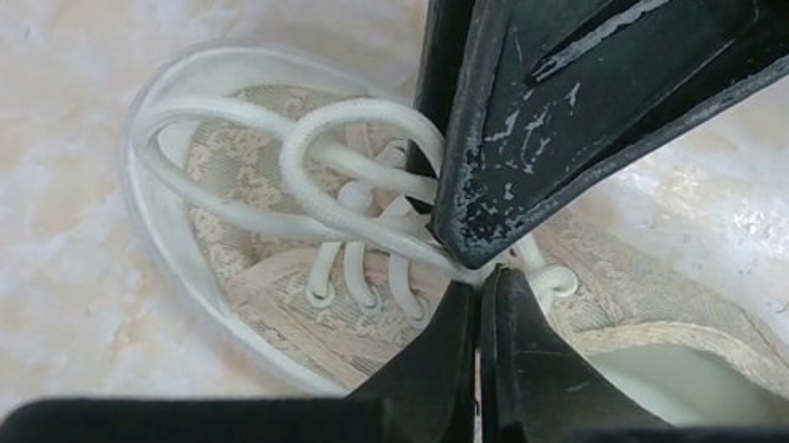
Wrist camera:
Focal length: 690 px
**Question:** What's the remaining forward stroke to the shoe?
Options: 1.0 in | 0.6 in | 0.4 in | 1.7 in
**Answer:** 1.0 in

